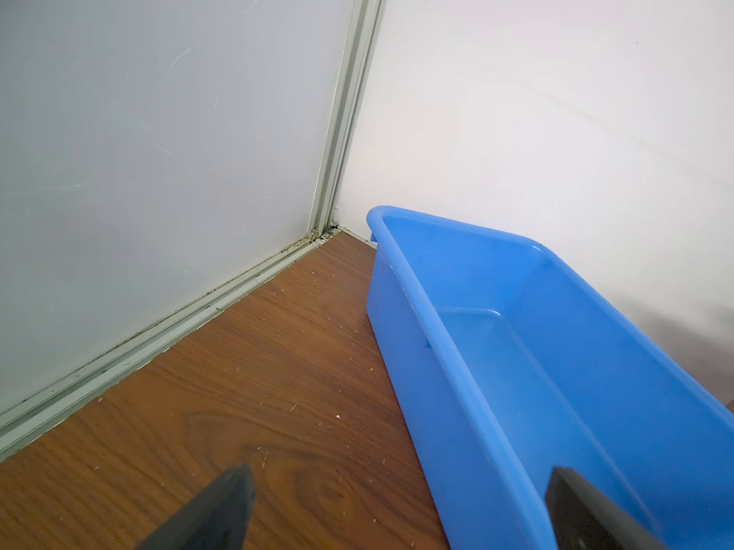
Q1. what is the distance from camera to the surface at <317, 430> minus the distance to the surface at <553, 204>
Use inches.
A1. -6.9

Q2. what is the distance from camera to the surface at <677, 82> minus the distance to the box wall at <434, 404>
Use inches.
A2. 4.2

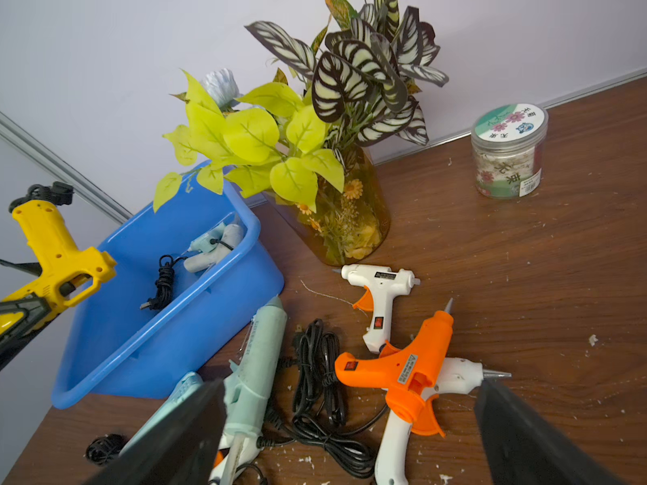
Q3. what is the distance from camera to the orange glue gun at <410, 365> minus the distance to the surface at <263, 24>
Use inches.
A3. 1.4

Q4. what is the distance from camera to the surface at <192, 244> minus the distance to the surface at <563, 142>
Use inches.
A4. 8.9

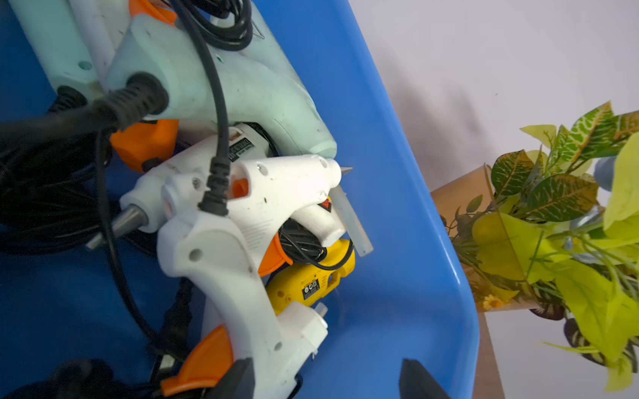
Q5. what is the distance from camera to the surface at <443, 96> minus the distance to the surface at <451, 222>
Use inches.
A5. 3.3

